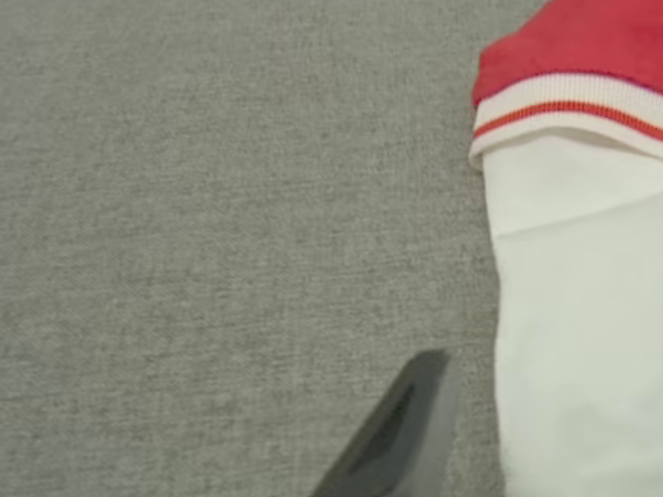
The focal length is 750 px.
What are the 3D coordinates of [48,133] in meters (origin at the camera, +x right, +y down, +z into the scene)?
(-0.073, -0.030, 0.239)

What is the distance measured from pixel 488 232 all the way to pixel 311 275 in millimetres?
41

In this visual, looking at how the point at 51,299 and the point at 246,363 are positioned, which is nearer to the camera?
the point at 246,363

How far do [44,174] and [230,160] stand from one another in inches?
1.87

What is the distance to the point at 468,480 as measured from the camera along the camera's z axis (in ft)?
0.432

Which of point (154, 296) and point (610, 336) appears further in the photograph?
point (154, 296)

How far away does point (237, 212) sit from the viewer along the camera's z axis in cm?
19.7

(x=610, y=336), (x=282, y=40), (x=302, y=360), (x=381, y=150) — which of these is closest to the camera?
(x=610, y=336)

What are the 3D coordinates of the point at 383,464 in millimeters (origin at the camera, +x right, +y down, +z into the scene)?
(5, 24, 83)

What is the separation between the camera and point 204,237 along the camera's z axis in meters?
0.192

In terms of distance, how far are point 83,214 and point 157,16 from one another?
0.102m

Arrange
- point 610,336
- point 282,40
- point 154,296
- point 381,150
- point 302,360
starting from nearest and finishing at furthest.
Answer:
point 610,336, point 302,360, point 154,296, point 381,150, point 282,40

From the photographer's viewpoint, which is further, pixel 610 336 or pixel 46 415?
pixel 46 415

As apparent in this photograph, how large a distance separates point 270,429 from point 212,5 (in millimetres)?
178

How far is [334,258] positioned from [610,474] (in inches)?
3.32

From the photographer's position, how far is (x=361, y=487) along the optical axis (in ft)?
0.262

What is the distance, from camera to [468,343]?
153 millimetres

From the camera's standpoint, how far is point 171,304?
0.179 meters

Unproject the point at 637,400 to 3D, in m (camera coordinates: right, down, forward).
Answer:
(0.054, 0.027, 0.126)

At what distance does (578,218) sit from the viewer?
6.34 inches

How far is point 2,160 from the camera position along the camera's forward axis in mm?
234

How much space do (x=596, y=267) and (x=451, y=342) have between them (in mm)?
34

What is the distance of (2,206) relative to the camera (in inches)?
8.59
